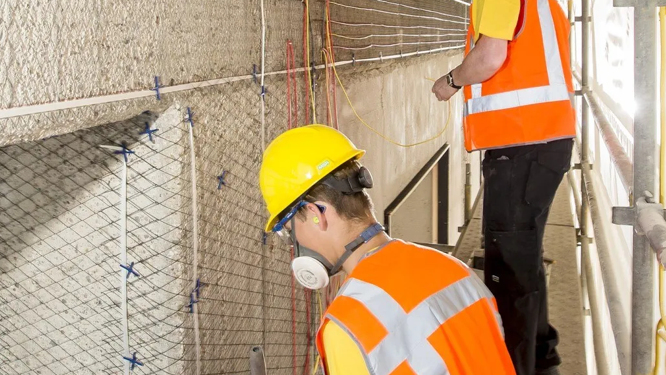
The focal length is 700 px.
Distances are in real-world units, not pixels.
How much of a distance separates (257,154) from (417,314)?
1.49 meters

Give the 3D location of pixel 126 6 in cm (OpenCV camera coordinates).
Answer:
(-60, -52, 194)

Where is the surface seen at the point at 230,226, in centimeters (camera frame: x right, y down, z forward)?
(-39, 15, 266)

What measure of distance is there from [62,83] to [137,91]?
32 centimetres

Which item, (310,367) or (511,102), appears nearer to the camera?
(511,102)

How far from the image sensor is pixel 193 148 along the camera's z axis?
90.5 inches

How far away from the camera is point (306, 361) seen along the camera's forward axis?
148 inches

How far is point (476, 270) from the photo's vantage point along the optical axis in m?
4.96

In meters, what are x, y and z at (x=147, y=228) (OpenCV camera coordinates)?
(-0.60, 0.13, 2.24)

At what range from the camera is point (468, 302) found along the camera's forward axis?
5.56 feet

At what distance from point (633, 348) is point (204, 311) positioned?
4.49 ft

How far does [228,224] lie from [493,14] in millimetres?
1327

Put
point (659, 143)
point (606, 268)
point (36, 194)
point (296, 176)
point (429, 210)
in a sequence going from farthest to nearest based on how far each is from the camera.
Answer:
point (429, 210), point (606, 268), point (36, 194), point (296, 176), point (659, 143)

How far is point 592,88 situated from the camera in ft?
14.5

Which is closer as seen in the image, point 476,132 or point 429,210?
point 476,132

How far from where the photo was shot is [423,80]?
767cm

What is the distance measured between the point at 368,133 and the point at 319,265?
9.92 feet

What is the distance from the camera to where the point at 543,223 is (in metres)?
3.05

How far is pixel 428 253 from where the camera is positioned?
68.5 inches

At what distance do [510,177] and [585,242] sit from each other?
5.60ft

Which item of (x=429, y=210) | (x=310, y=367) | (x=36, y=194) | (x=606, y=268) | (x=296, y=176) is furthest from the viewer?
(x=429, y=210)

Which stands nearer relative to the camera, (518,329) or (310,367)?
(518,329)

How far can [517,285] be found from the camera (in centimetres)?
299
